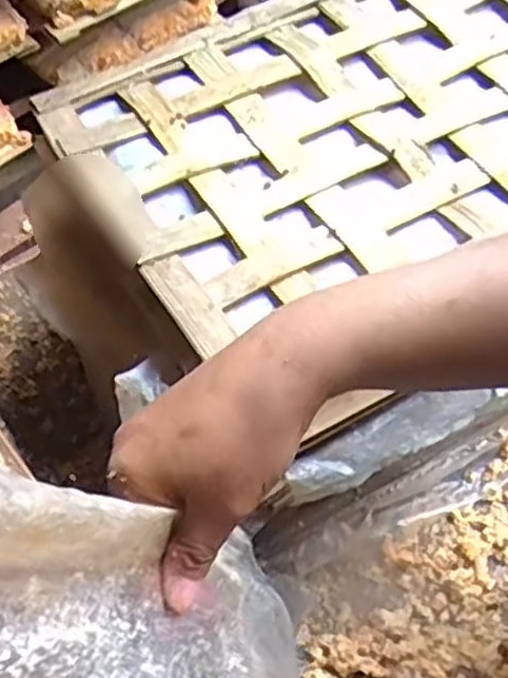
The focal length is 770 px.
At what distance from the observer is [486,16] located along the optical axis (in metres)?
0.721

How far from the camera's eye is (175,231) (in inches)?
22.95

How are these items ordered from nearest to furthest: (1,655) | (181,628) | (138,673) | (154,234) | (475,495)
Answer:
1. (1,655)
2. (138,673)
3. (181,628)
4. (154,234)
5. (475,495)

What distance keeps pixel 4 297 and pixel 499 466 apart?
55.6 centimetres

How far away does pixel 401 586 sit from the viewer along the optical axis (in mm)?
660

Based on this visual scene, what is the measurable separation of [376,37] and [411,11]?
46mm

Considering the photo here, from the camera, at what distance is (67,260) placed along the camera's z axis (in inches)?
25.60

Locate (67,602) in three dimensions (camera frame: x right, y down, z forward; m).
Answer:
(-0.064, 0.090, 0.260)

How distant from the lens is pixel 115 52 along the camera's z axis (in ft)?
2.859

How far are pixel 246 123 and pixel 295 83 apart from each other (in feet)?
0.214

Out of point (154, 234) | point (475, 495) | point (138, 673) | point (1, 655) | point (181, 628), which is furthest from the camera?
point (475, 495)

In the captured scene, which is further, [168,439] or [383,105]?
[383,105]

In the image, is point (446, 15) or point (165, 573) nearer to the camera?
point (165, 573)

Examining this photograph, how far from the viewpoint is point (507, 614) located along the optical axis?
642mm

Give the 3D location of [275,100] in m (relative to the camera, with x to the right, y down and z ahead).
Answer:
(0.019, -0.204, 0.667)

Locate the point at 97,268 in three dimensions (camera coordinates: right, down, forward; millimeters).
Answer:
(-128, -57, 631)

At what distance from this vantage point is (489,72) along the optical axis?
0.685m

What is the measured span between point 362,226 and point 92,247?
0.712 ft

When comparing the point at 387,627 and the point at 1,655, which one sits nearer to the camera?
the point at 1,655

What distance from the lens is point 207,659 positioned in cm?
34.5

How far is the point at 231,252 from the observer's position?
0.577 meters

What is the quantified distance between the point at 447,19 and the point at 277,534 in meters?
0.496

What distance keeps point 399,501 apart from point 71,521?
49.2cm
